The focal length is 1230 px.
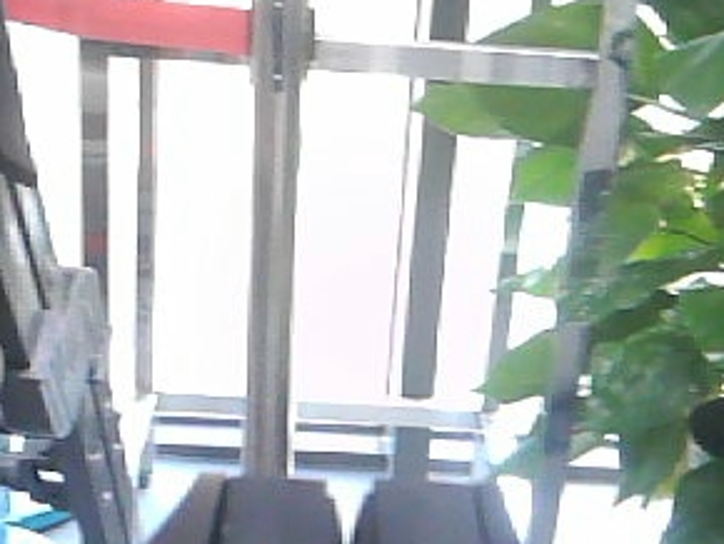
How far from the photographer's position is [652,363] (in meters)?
1.327

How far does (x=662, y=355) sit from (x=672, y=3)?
0.390 meters

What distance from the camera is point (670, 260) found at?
1340 mm

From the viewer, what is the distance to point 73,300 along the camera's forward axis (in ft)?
2.475

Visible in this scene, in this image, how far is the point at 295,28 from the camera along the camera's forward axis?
127.1cm

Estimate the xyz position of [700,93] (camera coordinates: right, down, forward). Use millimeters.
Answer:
(322, -170, 1187)

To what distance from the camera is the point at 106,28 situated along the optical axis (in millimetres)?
1319

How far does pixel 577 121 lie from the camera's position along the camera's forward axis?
1.435m

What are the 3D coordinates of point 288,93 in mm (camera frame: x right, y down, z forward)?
(-77, -189, 1296)

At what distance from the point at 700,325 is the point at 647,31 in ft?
1.081

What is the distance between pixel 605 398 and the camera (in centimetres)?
134.2

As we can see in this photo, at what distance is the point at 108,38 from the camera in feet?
4.324

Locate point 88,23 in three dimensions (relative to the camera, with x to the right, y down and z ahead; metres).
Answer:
(-0.294, -0.268, 1.321)

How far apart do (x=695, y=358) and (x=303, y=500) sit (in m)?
1.264

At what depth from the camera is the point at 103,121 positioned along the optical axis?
1.375 meters

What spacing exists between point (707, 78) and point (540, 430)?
496mm
